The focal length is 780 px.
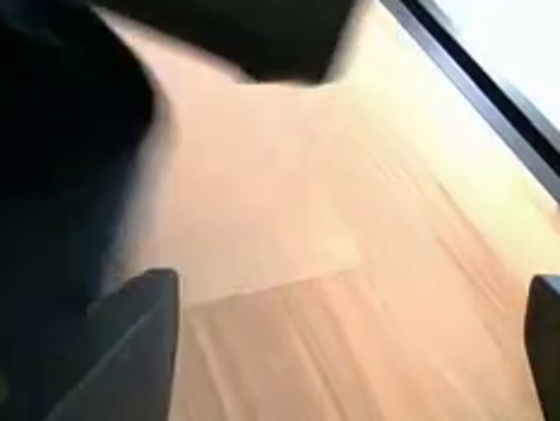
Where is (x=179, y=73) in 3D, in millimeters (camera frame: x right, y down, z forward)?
(-23, -31, 177)

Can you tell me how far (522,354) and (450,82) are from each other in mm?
79

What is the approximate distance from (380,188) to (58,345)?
95 millimetres

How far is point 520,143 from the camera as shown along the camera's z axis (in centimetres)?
18.1

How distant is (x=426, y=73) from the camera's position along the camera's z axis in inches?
7.65

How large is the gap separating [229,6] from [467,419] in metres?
0.08

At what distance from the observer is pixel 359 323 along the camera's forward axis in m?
0.14

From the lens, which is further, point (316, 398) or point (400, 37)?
point (400, 37)

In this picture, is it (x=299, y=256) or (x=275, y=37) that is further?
(x=299, y=256)

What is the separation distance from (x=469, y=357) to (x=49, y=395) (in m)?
0.09

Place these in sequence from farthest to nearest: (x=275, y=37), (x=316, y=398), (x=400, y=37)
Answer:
1. (x=400, y=37)
2. (x=316, y=398)
3. (x=275, y=37)

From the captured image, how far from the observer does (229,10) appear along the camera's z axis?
3.31 inches

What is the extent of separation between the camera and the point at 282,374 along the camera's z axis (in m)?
0.13

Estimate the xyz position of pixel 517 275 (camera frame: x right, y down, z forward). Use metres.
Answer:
(0.046, 0.012, 0.151)

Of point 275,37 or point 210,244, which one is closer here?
point 275,37

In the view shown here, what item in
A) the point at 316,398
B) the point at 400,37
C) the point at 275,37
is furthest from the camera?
the point at 400,37

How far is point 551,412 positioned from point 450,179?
0.08 m

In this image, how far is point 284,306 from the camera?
0.14 metres

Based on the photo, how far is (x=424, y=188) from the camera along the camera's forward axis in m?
0.16

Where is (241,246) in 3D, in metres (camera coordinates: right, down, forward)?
(-0.007, 0.006, 0.143)

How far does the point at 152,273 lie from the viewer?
10.2cm

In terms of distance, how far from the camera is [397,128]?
17.6 cm

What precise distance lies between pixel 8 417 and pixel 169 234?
3.07 inches
